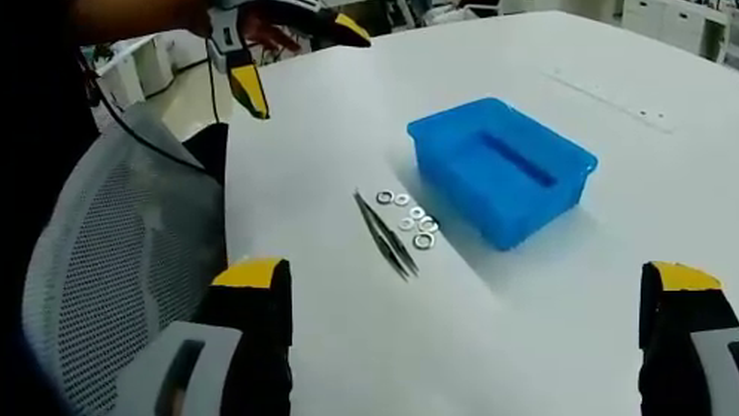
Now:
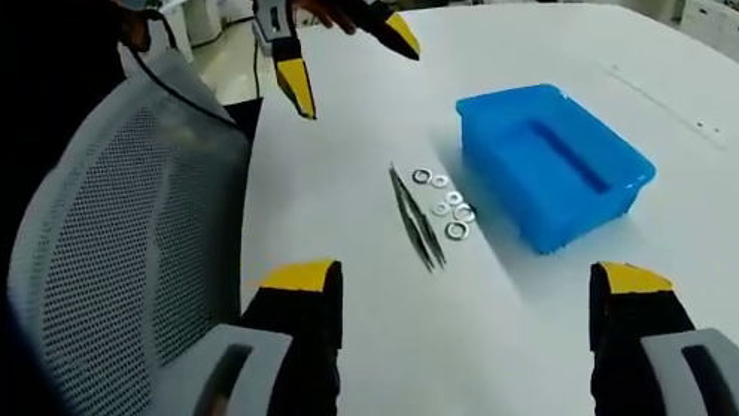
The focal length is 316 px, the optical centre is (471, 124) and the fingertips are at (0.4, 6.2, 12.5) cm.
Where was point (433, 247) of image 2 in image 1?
[404, 259]
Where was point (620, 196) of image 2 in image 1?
[569, 188]
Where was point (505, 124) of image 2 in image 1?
[456, 139]
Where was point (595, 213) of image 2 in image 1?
[547, 208]
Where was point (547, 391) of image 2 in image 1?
[528, 373]
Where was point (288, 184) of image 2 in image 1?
[262, 219]
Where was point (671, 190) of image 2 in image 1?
[621, 178]
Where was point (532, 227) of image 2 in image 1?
[492, 228]
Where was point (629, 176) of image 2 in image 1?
[575, 169]
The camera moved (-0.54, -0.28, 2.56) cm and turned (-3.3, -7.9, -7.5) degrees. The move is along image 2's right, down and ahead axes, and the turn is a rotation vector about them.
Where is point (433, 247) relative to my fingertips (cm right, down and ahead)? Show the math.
Same point in image 1: (404, 259)
Lens distortion: too large to triangulate
Estimated depth ≈ 23.0 cm
Right of the camera ≈ -3.0 cm
Down from the camera ≈ 9.5 cm
Offset = (right, down, depth) − fingertips = (-3.0, 9.5, 23.0) − (0.4, 6.2, 12.5) = (-3.4, 3.3, 10.5) cm
Would the fingertips close on that exact spot? no
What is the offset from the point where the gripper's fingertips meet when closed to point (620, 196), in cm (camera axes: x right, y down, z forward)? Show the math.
Same point in image 1: (569, 188)
Lens distortion: too large to triangulate
Estimated depth ≈ 21.6 cm
Right of the camera ≈ 11.2 cm
Down from the camera ≈ 5.4 cm
Offset = (right, down, depth) − fingertips = (11.2, 5.4, 21.6) − (0.4, 6.2, 12.5) = (10.8, -0.8, 9.1) cm
Would the fingertips close on that exact spot? no
